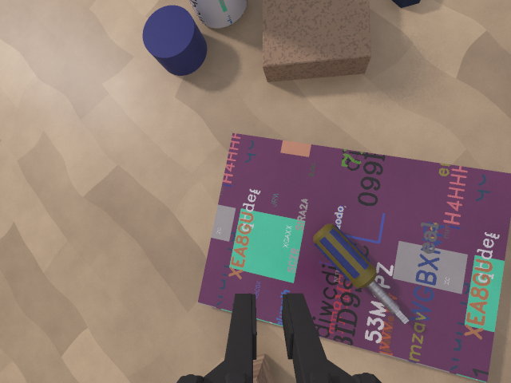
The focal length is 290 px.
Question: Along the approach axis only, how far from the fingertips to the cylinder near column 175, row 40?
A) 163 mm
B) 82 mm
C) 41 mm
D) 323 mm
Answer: A) 163 mm

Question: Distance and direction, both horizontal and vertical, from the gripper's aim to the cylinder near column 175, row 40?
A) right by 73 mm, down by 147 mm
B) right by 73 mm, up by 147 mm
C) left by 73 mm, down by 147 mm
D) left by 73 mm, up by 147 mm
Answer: D) left by 73 mm, up by 147 mm

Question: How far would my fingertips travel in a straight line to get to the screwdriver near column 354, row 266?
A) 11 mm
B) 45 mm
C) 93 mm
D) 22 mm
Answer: C) 93 mm

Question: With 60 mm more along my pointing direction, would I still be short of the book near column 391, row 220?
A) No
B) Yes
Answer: B) Yes

